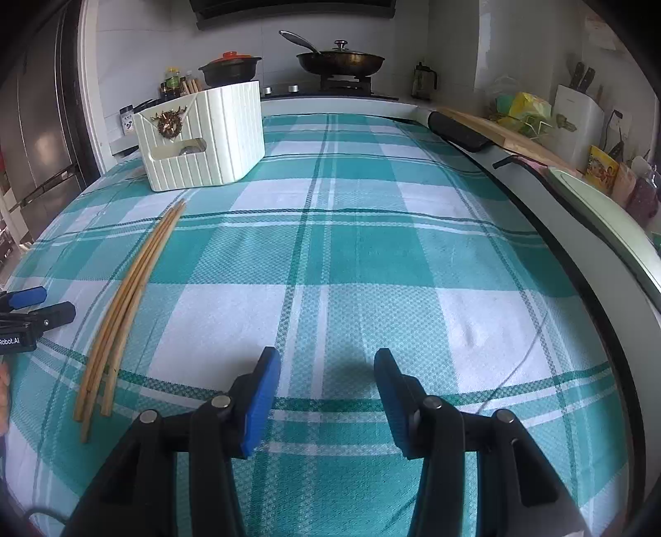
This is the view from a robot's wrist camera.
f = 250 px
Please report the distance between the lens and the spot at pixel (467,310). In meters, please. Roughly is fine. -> 0.15
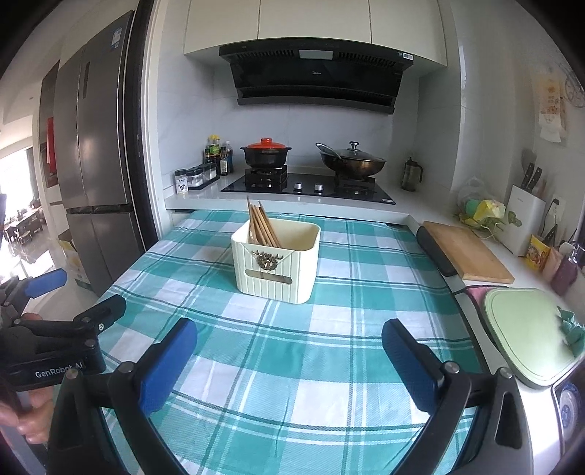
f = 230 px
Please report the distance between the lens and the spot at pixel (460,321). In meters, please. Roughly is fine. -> 0.37
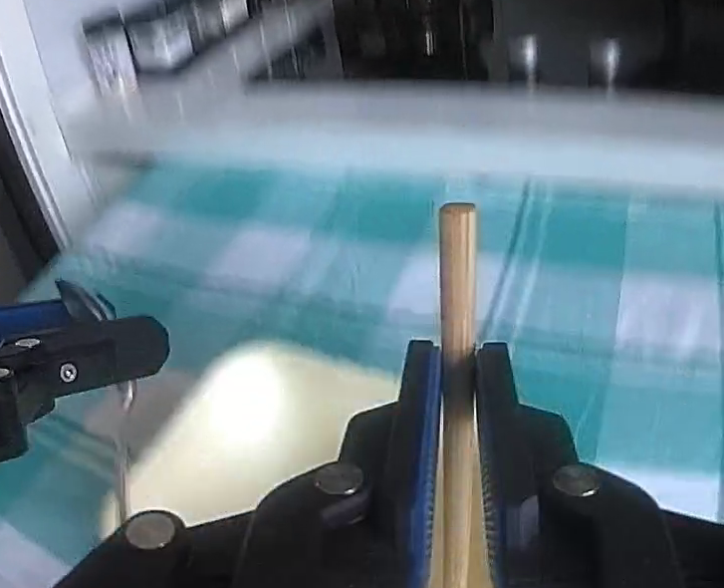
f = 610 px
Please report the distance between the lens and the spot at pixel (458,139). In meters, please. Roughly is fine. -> 0.54
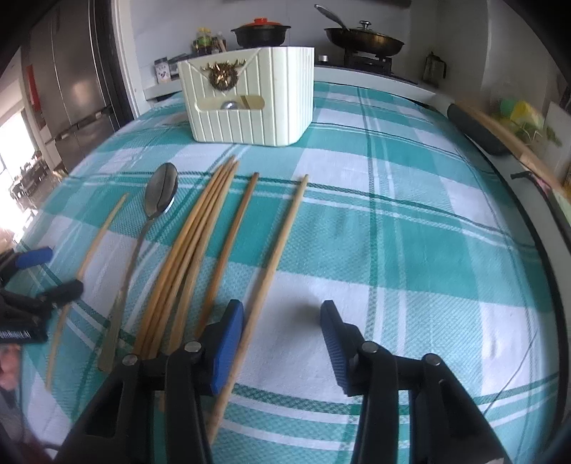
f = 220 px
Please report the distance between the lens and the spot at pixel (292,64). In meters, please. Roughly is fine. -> 0.17
